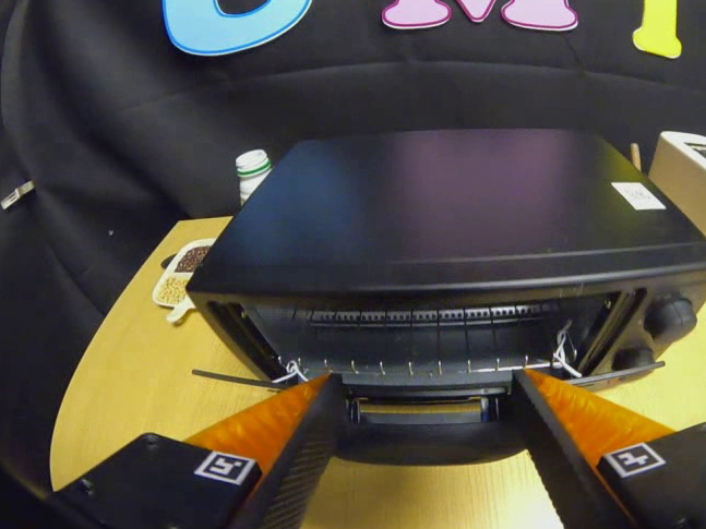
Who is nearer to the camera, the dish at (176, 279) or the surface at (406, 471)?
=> The surface at (406, 471).
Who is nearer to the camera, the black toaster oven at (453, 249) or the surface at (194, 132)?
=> The black toaster oven at (453, 249).
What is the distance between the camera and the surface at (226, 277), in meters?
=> 0.196m.
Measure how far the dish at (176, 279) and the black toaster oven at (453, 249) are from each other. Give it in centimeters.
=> 44.9cm.
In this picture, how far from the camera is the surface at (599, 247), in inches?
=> 6.2in.
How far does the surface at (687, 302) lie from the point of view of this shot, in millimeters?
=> 148mm.
